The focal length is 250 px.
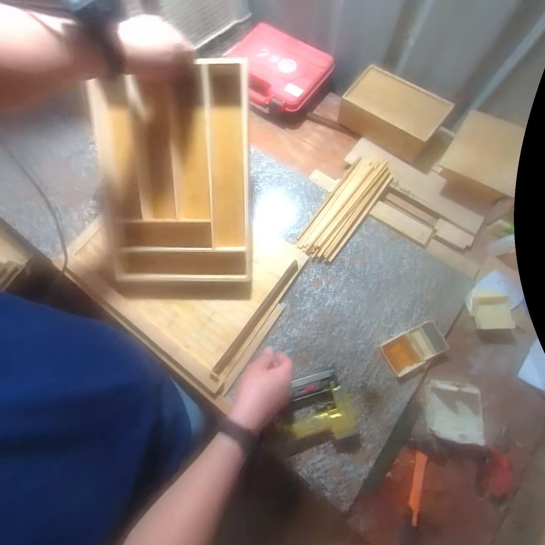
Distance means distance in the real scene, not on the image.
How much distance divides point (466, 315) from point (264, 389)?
0.535 meters

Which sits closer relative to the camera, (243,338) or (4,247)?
(243,338)

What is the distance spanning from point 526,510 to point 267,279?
0.701 metres

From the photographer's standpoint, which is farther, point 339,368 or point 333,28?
point 333,28

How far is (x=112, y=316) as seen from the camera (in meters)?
0.590

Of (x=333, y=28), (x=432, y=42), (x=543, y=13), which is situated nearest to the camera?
(x=543, y=13)

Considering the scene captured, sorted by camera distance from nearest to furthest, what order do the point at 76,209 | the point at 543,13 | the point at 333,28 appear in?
the point at 543,13
the point at 76,209
the point at 333,28

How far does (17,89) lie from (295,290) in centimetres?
56.9

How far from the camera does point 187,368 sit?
55.8 centimetres

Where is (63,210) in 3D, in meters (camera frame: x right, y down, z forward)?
(-0.591, -0.174, 0.698)

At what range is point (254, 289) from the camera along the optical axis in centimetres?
60.3

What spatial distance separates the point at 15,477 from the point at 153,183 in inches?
21.60

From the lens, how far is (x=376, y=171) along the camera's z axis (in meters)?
0.669

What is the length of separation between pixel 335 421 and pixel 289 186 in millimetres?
590

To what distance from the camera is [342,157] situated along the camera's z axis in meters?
0.722

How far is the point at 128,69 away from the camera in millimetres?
403

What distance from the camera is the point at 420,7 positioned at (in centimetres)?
56.4

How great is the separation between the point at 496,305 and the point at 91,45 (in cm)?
91.5

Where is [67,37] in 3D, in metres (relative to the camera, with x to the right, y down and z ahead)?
(-0.285, -0.328, 0.344)

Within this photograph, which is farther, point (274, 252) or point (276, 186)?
point (276, 186)

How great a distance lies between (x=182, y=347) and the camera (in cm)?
57.8

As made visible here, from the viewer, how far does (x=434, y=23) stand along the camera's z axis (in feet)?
1.850

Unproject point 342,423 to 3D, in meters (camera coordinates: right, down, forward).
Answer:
(0.144, 0.312, 0.513)
